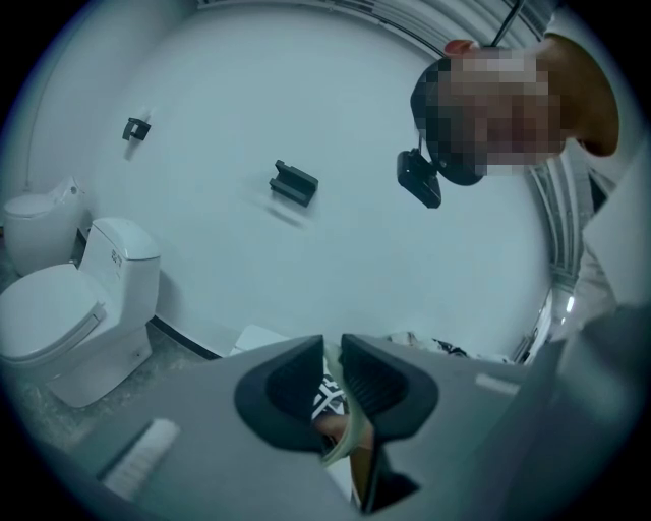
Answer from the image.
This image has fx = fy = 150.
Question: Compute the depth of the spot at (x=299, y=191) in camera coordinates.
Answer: roughly 52.8 centimeters

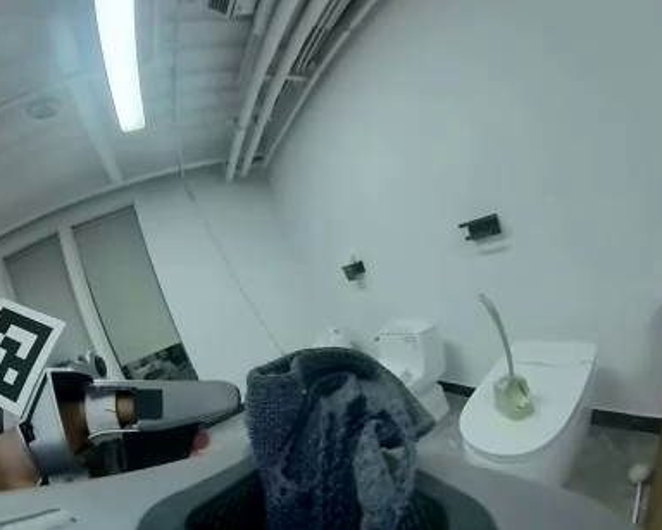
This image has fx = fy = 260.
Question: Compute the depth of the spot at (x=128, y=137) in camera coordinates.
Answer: roughly 190.8 centimeters

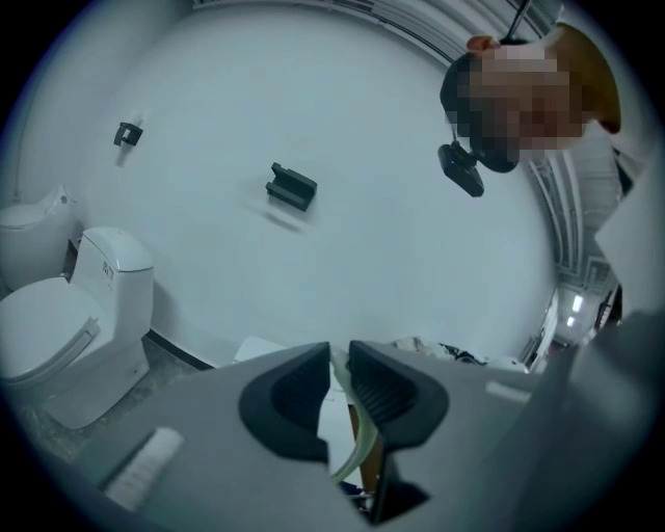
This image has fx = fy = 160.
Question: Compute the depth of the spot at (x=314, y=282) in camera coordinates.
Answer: roughly 64.8 centimeters

